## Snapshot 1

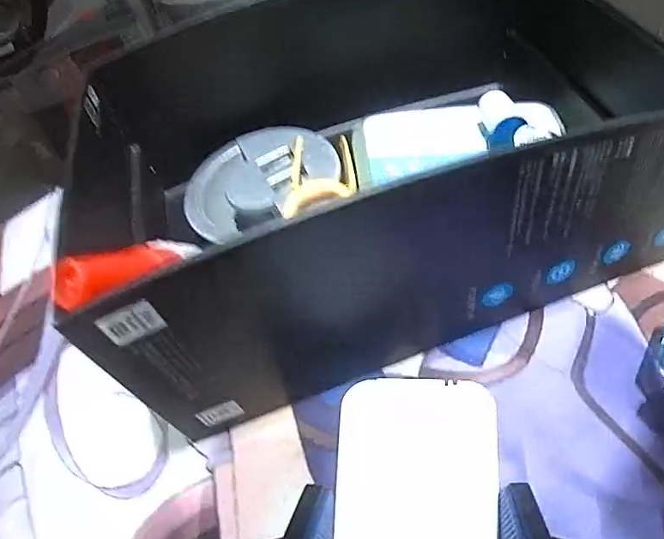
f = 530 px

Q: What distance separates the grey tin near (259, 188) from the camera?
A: 0.186 m
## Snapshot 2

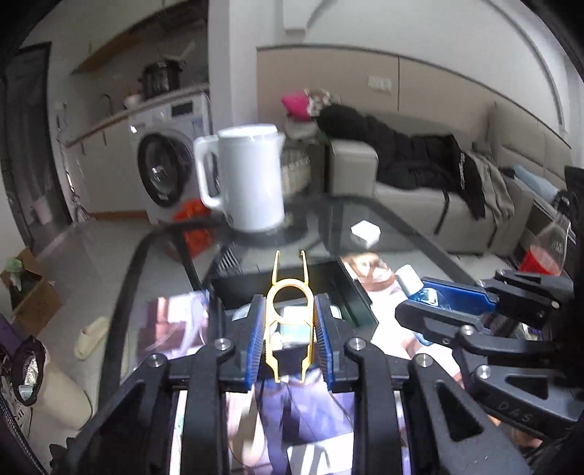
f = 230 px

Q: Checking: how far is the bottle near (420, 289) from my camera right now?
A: 0.125 m
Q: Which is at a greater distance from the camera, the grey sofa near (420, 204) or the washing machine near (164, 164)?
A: The washing machine
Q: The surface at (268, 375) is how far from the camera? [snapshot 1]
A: 0.138 m
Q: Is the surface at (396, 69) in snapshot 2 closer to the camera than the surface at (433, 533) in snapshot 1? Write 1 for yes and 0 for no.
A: 0
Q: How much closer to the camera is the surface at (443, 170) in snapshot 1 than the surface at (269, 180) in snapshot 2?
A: 0.373 m
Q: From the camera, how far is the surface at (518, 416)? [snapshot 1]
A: 0.139 m
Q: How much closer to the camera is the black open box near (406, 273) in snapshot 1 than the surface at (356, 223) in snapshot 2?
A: 0.405 m
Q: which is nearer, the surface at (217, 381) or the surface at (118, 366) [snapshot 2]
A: The surface at (217, 381)
